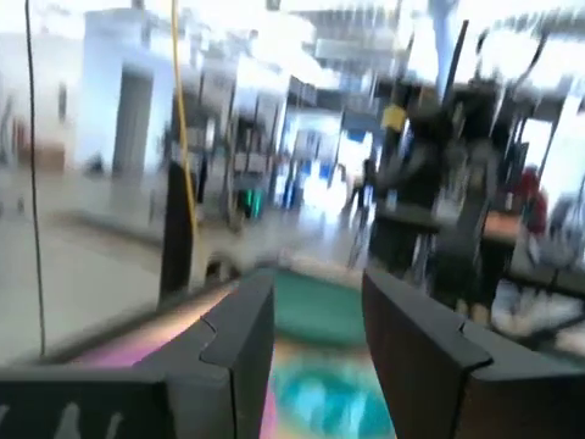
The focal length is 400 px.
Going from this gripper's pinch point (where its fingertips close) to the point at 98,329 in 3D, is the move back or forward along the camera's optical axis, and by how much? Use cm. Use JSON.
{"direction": "forward", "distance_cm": 36.1}

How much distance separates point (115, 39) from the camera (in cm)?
515.6

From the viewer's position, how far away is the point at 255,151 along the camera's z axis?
5.120 metres

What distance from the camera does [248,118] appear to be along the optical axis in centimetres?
501.9

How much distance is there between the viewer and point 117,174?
218.35 inches

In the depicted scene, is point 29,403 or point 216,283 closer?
point 29,403

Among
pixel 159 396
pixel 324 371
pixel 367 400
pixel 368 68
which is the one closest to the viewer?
pixel 159 396

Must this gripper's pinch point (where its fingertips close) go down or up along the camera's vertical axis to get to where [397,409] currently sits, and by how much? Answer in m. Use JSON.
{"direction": "down", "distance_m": 0.020}

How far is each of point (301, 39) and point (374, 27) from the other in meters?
0.873

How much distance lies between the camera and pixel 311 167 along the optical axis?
510.6 cm

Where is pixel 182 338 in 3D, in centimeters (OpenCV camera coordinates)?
(-1.9, 2.1, 6.8)

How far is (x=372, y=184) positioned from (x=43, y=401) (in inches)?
21.74

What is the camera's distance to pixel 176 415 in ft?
0.122

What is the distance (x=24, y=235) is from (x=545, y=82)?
4.941 meters

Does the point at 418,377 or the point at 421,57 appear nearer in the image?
the point at 418,377

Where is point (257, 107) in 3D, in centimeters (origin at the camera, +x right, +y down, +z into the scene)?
(-44.2, -141.0, 499.4)

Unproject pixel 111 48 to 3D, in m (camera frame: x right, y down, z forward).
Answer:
(-2.408, -2.279, 5.167)

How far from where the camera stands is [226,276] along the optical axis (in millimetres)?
759

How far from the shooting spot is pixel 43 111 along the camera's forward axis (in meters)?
5.033

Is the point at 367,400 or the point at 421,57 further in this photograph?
the point at 421,57

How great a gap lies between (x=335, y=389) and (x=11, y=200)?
5.107 meters

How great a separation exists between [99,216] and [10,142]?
1.424 m

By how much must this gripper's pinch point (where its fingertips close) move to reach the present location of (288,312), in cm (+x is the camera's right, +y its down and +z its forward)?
(-1.4, 13.4, 54.5)

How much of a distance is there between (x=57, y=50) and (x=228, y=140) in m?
2.468

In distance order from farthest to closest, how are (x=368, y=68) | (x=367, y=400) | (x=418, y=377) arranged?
1. (x=368, y=68)
2. (x=367, y=400)
3. (x=418, y=377)

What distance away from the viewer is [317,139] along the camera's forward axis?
16.485 ft

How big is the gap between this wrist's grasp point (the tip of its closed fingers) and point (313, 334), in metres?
0.485
